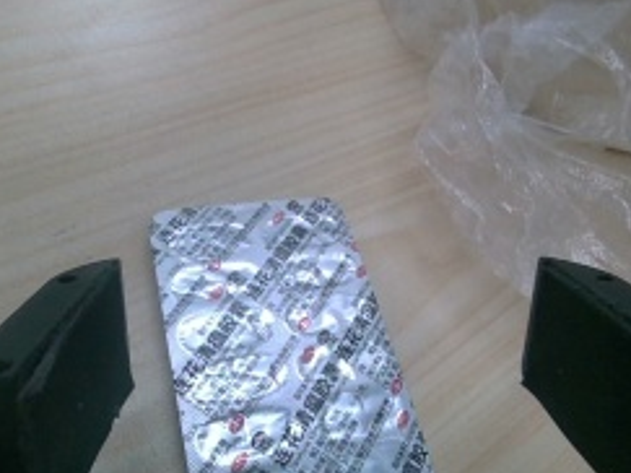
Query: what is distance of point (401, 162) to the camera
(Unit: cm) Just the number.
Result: 20.0
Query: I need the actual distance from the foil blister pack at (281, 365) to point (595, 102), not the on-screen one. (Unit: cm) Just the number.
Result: 11.7
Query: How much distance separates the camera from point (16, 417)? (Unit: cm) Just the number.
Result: 6.1
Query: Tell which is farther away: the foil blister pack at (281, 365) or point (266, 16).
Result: point (266, 16)
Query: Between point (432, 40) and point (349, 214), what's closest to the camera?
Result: point (349, 214)
